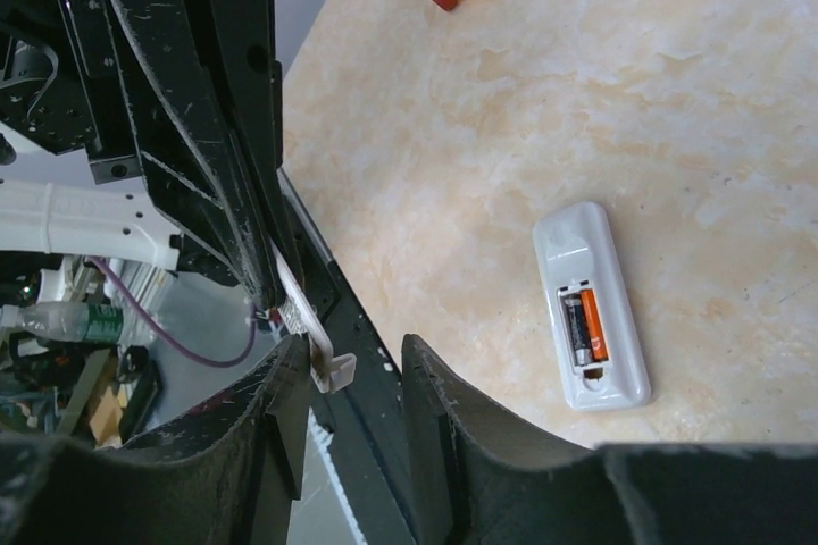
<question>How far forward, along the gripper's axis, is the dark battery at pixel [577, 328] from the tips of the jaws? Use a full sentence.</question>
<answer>The along-axis distance from the fingertips to the dark battery at pixel [577, 328] works out to 0.092 meters.</answer>
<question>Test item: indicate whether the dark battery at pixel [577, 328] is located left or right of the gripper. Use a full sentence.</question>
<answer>To line up with the dark battery at pixel [577, 328], the gripper must shift right.</answer>
